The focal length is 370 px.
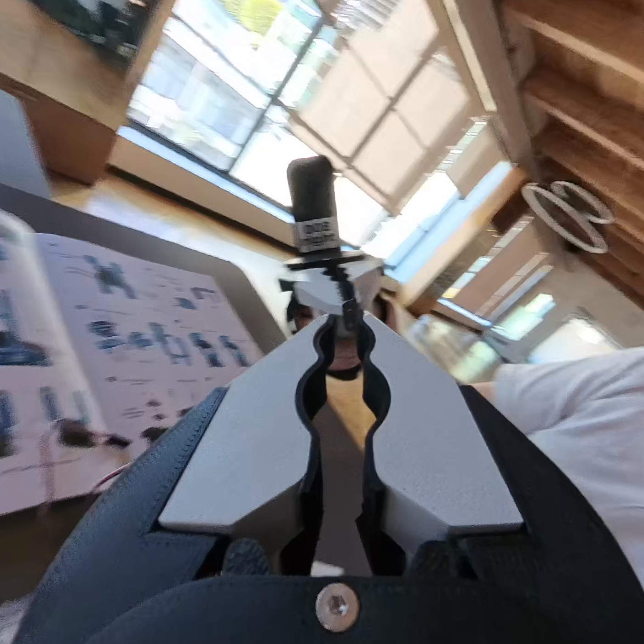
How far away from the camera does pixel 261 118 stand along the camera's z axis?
367.6cm

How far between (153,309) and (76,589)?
1.281ft

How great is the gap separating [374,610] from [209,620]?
2.2 cm

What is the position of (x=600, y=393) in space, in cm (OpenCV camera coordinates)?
(30.5, 7.9, 37.8)

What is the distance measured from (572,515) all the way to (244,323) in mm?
487

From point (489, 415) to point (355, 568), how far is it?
1.020ft

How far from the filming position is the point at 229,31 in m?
3.105

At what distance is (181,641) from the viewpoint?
0.150 ft

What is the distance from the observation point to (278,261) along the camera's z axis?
13.322ft

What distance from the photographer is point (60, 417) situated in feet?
0.843

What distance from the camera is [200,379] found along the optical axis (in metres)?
0.380

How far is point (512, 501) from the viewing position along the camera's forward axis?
63 mm

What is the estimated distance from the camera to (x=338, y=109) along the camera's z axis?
397.8cm

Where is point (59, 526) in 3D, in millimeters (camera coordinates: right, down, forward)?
(-149, 118, 216)

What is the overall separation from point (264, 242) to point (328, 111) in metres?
1.475

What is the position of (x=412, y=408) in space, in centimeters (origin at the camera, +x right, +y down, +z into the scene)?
(2.2, 2.1, 8.6)

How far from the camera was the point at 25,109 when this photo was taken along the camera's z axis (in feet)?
7.483

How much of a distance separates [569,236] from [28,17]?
4.092 metres
